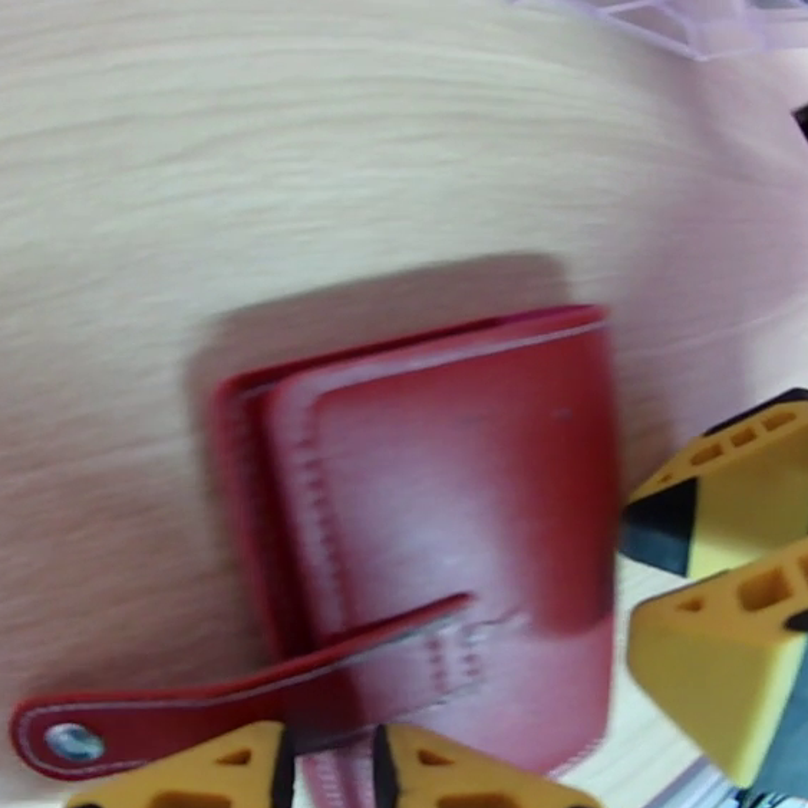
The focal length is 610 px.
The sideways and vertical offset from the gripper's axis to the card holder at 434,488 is 1.5 cm right and 3.6 cm up.
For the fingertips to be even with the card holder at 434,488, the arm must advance 2.2 cm.
